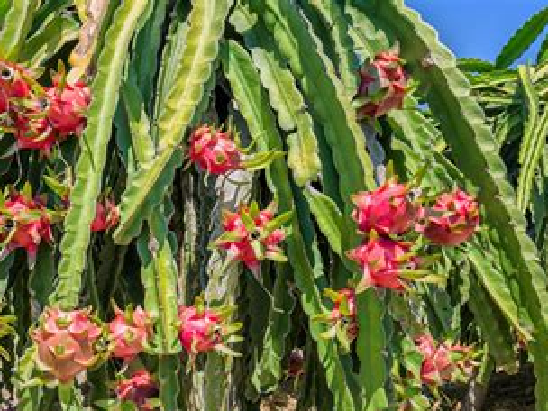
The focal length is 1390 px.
**Question:** camera to the ripe red fruit at pixel (65, 343) distance pls
**Answer:** The depth is 2.10 m.

**Question:** Please report how much more distance separates the camera from point (258, 9) than from point (62, 327).
**Answer:** 0.47 m behind.

**Question:** please estimate depth for point (444, 208)
**Answer:** Somewhere near 2.26 m.

**Question:** Quick one: depth of point (206, 379)?
**Answer:** The camera is 2.35 m from point (206, 379).

